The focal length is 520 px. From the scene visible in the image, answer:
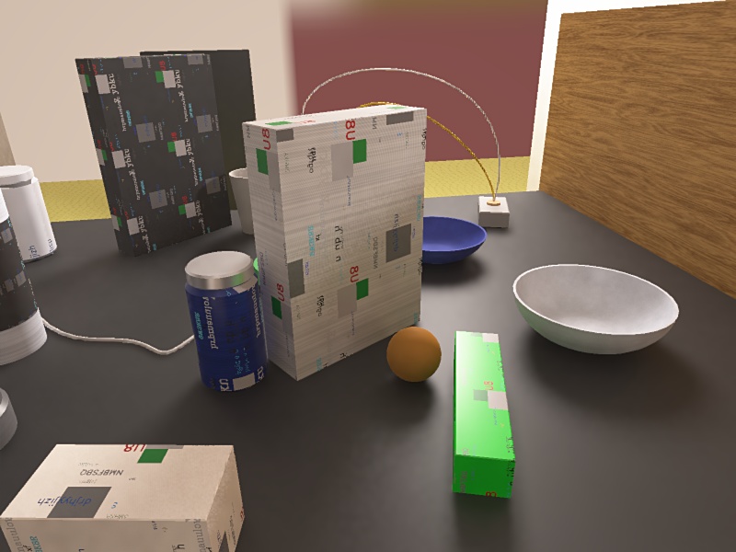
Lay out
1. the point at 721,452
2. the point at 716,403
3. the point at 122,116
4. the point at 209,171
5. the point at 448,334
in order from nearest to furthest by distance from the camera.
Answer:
the point at 721,452 < the point at 716,403 < the point at 448,334 < the point at 122,116 < the point at 209,171

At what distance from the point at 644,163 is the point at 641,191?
0.047 meters

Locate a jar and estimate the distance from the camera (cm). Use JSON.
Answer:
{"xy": [226, 320], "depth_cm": 49.5}

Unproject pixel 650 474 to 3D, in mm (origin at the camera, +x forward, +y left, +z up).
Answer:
(429, -233, -163)

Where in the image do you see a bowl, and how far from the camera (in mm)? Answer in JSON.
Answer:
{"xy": [450, 239], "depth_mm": 896}

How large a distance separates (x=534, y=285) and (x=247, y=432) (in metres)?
0.403

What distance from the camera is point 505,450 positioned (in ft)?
1.317

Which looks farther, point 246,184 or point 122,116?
point 246,184

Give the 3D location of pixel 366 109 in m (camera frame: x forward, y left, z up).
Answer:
(0.549, 0.001, 0.175)

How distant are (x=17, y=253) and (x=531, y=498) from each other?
22.96 inches

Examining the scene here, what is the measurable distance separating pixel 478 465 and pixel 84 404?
38.8 centimetres

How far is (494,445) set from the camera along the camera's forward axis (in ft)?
1.333

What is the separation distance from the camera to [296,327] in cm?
52.6

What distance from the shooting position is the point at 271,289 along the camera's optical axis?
0.533 meters

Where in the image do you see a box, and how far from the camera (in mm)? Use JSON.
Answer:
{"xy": [337, 229], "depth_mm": 522}

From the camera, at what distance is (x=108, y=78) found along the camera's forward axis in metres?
0.765

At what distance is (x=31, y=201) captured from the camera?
0.826 metres

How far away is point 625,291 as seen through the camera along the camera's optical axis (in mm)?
659

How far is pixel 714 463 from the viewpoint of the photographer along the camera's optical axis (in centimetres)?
43.9

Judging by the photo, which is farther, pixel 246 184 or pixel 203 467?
pixel 246 184
